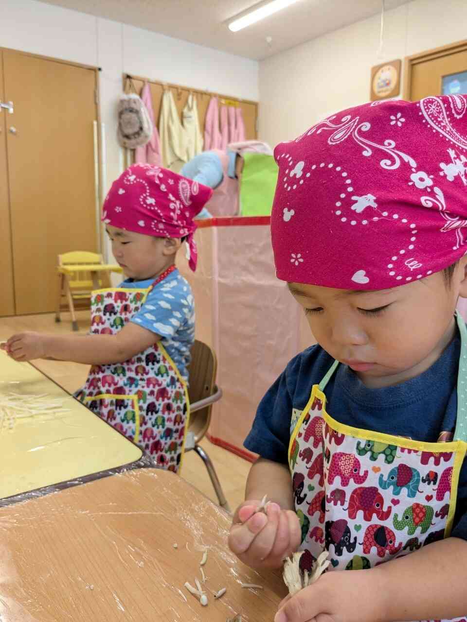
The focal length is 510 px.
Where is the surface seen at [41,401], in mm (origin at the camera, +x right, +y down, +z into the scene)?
(-415, 196, 1101)

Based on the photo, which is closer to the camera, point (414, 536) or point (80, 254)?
point (414, 536)

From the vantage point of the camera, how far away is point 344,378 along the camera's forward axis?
0.69 meters

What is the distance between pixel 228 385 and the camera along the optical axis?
7.99ft

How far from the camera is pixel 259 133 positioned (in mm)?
6617

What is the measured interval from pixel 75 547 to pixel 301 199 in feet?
1.58

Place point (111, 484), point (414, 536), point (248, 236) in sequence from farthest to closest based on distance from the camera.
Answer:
point (248, 236) → point (111, 484) → point (414, 536)

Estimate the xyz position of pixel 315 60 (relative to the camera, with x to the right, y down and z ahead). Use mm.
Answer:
(930, -2828, 5758)

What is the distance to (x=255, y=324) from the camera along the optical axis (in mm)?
2260

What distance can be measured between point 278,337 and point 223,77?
16.4ft

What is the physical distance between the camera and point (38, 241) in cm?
523

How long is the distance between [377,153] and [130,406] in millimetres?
1071

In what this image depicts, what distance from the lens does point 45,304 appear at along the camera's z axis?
17.6 ft

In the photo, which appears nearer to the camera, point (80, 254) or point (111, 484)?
point (111, 484)

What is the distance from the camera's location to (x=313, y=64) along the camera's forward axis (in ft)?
19.0

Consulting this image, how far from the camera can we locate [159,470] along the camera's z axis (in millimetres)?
789

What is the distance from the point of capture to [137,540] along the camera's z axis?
622 mm

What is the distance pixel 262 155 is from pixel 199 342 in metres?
1.51

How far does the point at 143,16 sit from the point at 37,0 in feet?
3.34

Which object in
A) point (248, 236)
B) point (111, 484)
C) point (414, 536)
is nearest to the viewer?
point (414, 536)

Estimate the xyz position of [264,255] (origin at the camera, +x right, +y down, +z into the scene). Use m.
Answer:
(0.13, -0.23, 2.15)

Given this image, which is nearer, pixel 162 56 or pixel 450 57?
pixel 450 57

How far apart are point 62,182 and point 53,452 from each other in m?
4.89
